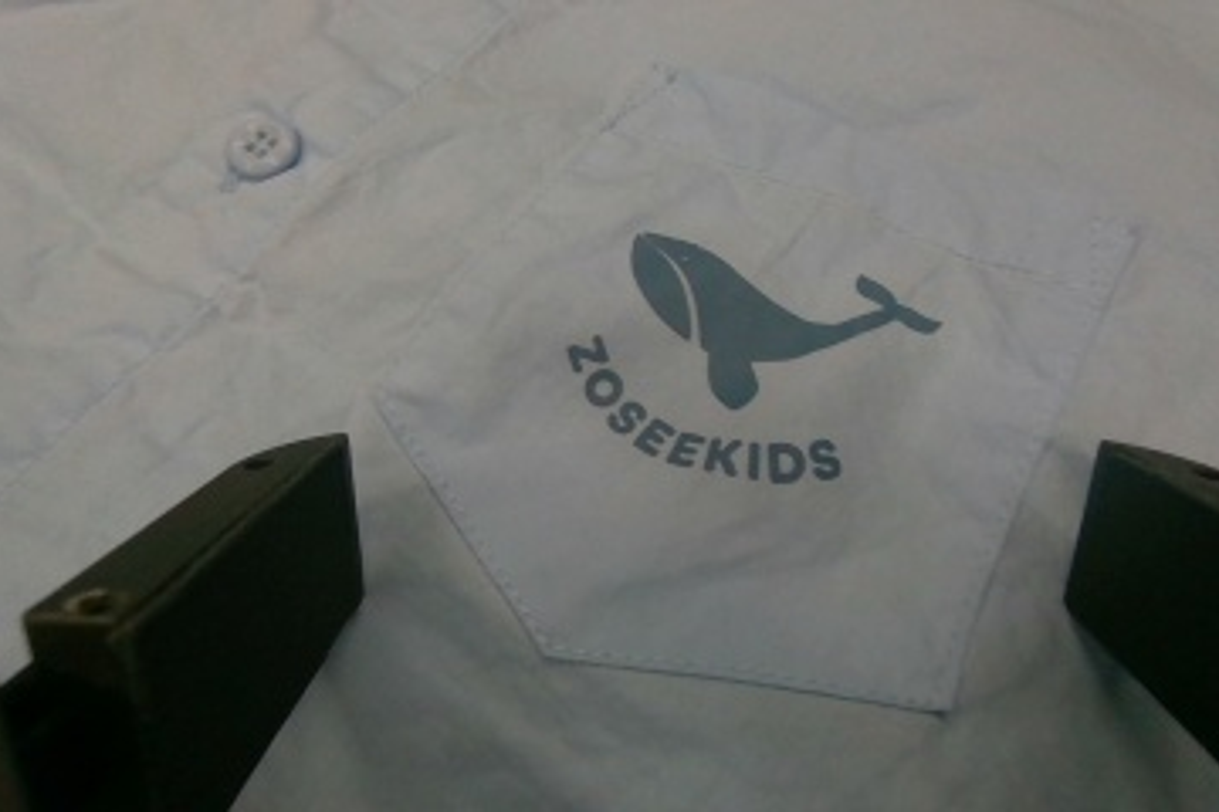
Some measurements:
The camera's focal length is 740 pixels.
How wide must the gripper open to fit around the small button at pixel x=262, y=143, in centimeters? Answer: 1.3
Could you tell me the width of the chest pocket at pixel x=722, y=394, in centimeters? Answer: 8.6
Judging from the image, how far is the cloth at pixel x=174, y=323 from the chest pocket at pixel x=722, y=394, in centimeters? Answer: 8.4
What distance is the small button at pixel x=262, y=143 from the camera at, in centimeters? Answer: 13.0
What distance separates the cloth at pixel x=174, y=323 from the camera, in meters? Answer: 0.112
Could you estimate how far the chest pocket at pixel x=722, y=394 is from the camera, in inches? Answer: 4.2
